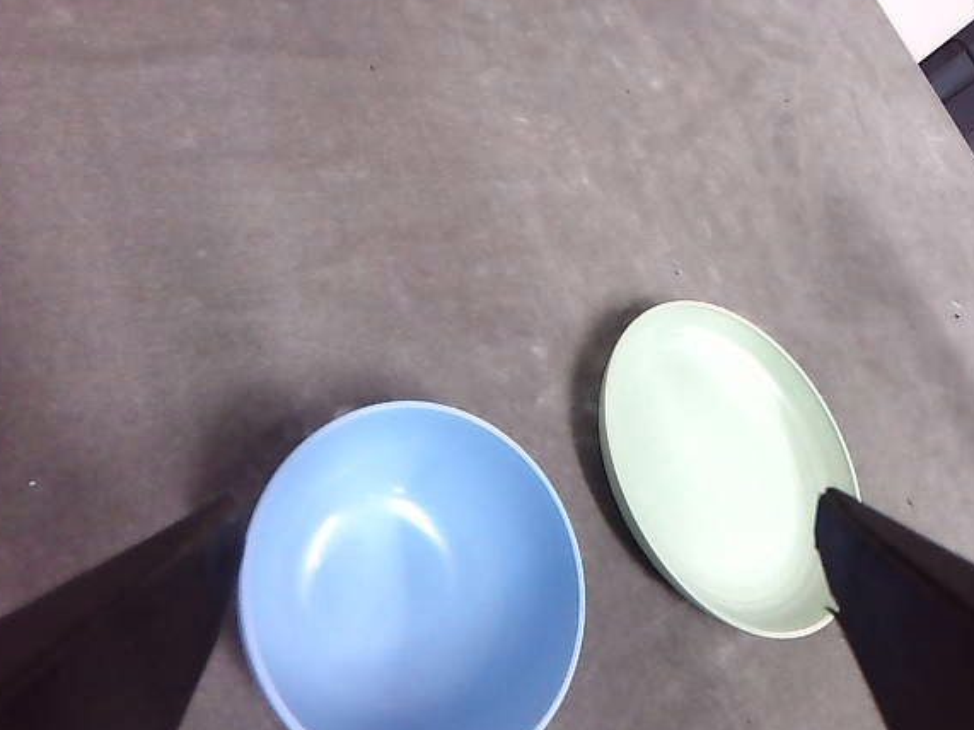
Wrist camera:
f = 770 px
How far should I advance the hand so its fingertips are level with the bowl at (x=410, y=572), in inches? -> around 6.8 in
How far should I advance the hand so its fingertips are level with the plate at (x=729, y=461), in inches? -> around 12.2 in
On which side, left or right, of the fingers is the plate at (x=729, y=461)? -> right
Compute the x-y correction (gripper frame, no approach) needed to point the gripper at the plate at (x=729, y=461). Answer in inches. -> right 4.7 in, down 6.7 in
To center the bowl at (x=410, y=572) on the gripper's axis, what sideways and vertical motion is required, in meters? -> left 0.054 m, down 0.145 m
